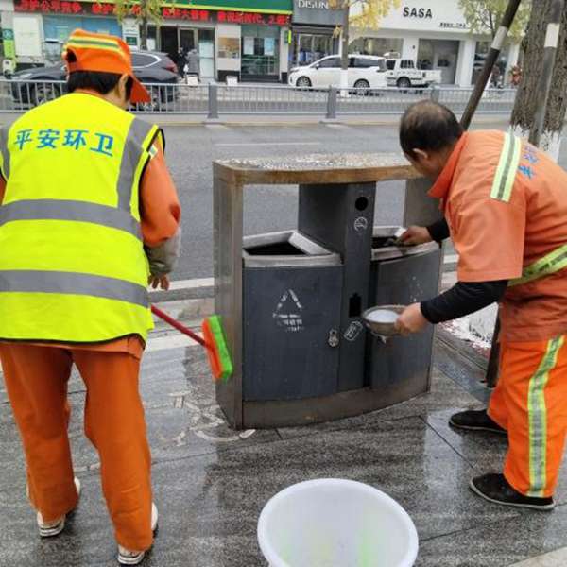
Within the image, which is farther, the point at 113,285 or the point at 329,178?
the point at 329,178

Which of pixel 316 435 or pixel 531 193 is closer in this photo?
pixel 531 193

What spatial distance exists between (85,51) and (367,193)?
4.32 ft

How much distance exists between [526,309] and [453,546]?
90 centimetres

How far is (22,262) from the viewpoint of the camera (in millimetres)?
1795

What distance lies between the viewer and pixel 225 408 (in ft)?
10.1

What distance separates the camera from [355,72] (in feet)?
89.5

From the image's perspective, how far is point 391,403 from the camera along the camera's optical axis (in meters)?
3.20

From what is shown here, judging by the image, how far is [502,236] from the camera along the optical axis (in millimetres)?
2051

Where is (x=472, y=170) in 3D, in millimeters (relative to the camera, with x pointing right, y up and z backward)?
(642, 382, -2131)

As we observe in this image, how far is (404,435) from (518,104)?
2.05 m

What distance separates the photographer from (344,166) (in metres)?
2.72

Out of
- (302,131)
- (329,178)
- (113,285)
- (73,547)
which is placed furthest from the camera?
(302,131)

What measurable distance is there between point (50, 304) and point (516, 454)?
1.78 m

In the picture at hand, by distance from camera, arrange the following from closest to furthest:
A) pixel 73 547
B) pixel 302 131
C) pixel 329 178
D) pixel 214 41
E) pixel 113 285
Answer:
pixel 113 285 → pixel 73 547 → pixel 329 178 → pixel 302 131 → pixel 214 41

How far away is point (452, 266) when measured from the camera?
564cm

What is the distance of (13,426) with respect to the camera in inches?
116

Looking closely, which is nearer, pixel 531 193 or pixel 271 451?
pixel 531 193

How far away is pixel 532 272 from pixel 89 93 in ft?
5.37

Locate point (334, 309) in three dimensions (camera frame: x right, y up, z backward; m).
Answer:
(0.23, -0.12, -2.85)

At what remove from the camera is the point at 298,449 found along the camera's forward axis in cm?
283

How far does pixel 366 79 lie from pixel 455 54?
40.7 feet

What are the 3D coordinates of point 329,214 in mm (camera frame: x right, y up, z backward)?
(212, 317, -2910)
